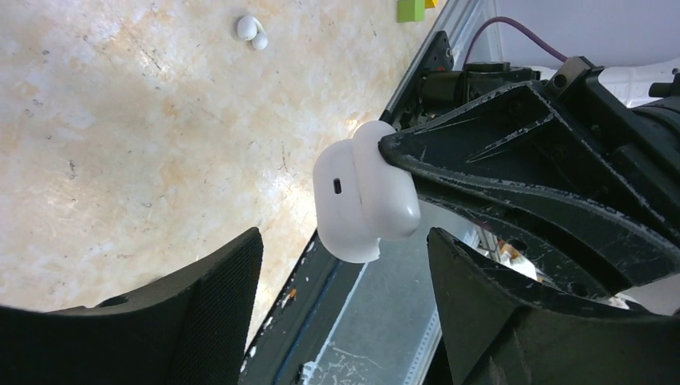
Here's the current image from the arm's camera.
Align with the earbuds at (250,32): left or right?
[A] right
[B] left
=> B
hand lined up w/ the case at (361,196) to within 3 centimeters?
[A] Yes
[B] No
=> A
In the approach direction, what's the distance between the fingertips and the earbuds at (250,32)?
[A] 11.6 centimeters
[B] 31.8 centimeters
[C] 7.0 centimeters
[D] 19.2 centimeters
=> D
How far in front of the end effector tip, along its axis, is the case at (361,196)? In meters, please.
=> 0.015 meters
